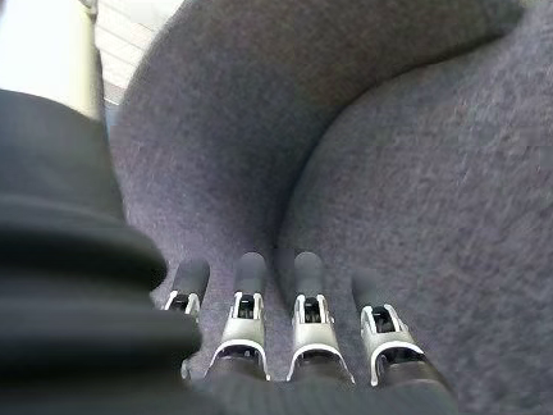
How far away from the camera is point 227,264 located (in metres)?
0.694

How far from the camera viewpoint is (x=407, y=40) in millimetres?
616

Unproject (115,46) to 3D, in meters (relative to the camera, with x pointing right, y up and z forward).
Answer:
(-0.676, 0.677, 1.637)

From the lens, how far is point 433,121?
0.555m

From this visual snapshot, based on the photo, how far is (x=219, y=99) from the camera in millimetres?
795

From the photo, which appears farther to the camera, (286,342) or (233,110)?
(233,110)

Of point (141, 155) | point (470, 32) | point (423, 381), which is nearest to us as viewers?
point (423, 381)

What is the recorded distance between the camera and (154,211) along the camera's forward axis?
0.733 meters

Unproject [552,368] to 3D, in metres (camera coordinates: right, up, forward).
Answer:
(0.221, -0.128, 0.344)

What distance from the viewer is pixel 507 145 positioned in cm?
44.3

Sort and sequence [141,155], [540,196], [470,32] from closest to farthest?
[540,196]
[470,32]
[141,155]

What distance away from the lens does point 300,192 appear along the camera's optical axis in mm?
821

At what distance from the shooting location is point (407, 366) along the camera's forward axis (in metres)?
0.109

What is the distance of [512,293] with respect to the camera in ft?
1.253

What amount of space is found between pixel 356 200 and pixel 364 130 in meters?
0.147

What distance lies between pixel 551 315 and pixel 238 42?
0.639 metres

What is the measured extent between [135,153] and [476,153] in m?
0.606

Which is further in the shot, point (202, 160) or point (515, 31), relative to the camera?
point (202, 160)

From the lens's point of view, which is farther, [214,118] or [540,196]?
[214,118]

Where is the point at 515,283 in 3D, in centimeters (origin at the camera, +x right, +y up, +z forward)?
(21.8, -6.8, 38.3)

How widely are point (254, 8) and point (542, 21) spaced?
43.2 centimetres

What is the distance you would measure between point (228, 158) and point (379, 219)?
36.9cm

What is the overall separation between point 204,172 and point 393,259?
17.01 inches
